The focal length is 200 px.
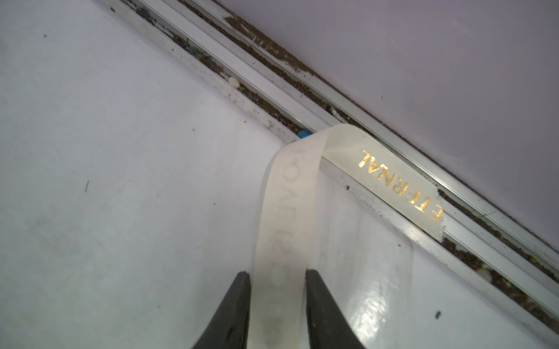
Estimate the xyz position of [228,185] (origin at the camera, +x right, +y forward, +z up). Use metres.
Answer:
(-0.025, 0.104, -0.008)

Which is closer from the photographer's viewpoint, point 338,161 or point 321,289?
point 321,289

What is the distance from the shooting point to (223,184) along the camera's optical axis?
10.5 centimetres

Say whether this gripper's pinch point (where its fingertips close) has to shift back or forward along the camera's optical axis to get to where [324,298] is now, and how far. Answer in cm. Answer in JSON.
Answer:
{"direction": "back", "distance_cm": 2.1}

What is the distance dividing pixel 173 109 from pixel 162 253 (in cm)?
7.2

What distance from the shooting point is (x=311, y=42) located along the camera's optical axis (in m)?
0.141

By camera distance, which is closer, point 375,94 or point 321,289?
point 321,289

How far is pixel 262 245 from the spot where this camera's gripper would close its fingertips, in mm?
17

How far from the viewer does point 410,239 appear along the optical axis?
0.105 m

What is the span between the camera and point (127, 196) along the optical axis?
10.3 cm

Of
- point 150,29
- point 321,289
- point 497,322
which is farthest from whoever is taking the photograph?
point 150,29

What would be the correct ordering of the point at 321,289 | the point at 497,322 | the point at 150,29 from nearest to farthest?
the point at 321,289
the point at 497,322
the point at 150,29

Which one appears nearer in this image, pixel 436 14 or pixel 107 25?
pixel 436 14

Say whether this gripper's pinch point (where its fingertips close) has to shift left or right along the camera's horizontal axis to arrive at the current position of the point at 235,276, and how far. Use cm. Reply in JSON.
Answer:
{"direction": "left", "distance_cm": 2.0}

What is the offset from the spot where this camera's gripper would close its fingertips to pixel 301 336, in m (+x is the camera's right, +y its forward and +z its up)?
(0.012, -0.006, -0.020)

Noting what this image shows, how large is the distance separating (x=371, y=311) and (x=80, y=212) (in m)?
0.156

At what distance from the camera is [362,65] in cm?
12.8

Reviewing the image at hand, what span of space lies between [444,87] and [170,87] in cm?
15.1

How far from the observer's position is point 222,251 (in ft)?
0.329

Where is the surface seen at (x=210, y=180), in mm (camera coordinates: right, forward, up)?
(-35, 105, -6)

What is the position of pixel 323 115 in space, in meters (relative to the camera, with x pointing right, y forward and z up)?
(0.038, 0.159, 0.041)

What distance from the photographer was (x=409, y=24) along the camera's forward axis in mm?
93

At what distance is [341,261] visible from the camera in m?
0.100

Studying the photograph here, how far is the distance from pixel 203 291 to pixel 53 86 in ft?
0.441

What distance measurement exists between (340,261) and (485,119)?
106mm

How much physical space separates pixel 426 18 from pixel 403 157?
9.4cm

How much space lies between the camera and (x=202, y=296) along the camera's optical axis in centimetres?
9.7
